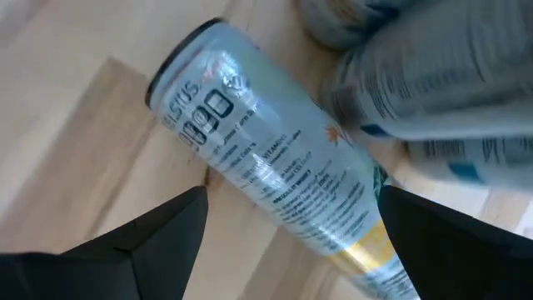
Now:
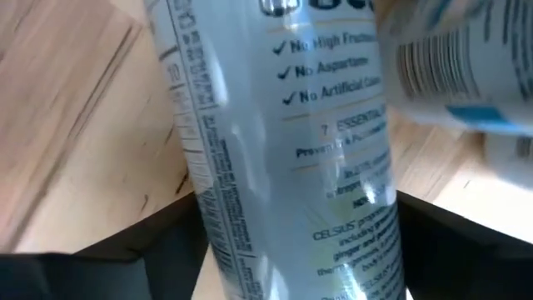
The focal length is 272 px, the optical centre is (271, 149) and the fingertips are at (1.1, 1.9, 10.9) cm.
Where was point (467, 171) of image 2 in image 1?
[402, 171]
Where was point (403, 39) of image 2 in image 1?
[332, 89]
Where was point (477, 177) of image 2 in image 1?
[409, 175]
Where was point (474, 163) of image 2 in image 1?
[406, 166]
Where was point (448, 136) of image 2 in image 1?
[383, 148]
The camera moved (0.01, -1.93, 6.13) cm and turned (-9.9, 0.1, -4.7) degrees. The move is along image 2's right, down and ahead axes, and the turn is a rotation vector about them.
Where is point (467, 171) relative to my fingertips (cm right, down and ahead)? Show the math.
In image 1: (402, 171)
Lens distortion: small
With the camera's turn undone = (402, 171) rotated by (9.9, -0.1, 4.7) degrees = (401, 135)
Disparity in x = 401 − 467 = -66 px
Pixels from centre = 401 − 271 = 130 px
Depth = (focal length × move right − pixels from centre × move ahead) ÷ disparity = (272 × 0.01 − 130 × 6.13) ÷ (-66) = (2.72 − 796.9) ÷ (-66) = -794.18 ÷ (-66) = 12.0 cm
Right of the camera ≈ 8.8 cm
Down from the camera ≈ 1.0 cm
Offset = (right, down, depth) − fingertips = (8.8, 1.0, 12.0) − (1.1, 1.9, 10.9) = (7.7, -0.9, 1.1) cm
Would the fingertips close on that exact spot? no
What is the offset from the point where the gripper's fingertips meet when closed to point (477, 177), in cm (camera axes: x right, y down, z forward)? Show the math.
In image 1: (409, 175)
Lens distortion: small
With the camera's turn undone = (409, 175) rotated by (9.9, -0.1, 4.7) degrees = (407, 139)
Disparity in x = 407 − 477 = -70 px
Pixels from centre = 407 − 271 = 136 px
Depth = (focal length × move right − pixels from centre × move ahead) ÷ disparity = (272 × 0.01 − 136 × 6.13) ÷ (-70) = (2.72 − 833.68) ÷ (-70) = -830.96 ÷ (-70) = 11.9 cm
Right of the camera = (x − centre x) × depth ÷ focal length = (477 − 271) × 11.9 ÷ 272 = 9.0 cm
Down from the camera = (y − centre y) × depth ÷ focal length = (177 − 149) × 11.9 ÷ 272 = 1.2 cm
Offset = (right, down, depth) − fingertips = (9.0, 1.2, 11.9) − (1.1, 1.9, 10.9) = (7.9, -0.7, 1.0) cm
Would the fingertips close on that exact spot? no
